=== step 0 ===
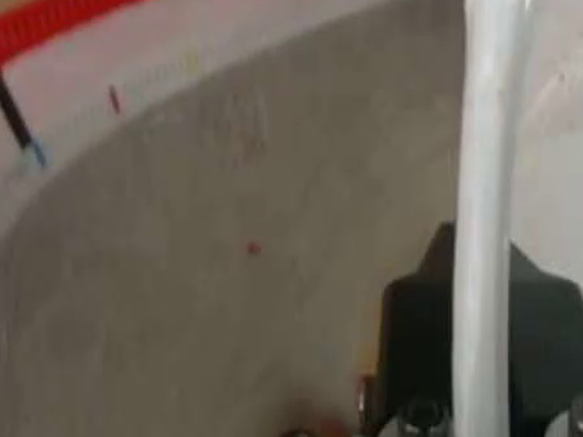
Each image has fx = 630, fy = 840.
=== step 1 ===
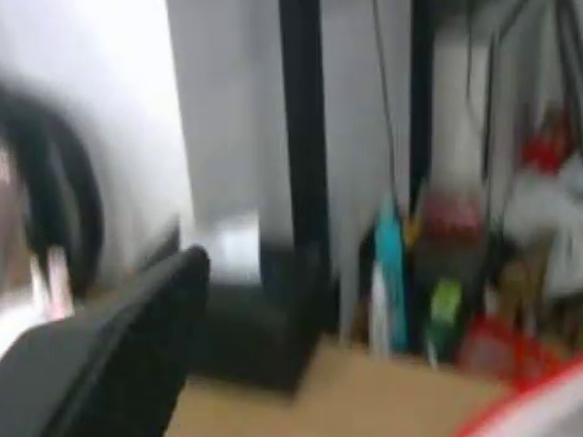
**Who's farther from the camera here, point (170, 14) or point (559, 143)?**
Point (559, 143).

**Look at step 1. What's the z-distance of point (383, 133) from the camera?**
1.210 m.

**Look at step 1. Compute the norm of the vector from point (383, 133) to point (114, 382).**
1.143 m.

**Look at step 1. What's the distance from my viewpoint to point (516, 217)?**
1.908 m.

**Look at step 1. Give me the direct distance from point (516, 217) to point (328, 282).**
1.299 m.

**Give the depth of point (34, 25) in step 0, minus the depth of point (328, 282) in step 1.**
-0.641 m.

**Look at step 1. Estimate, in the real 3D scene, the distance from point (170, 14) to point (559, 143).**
2.312 m.

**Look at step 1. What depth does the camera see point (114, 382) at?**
0.095 m.

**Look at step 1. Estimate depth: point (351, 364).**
0.764 m.

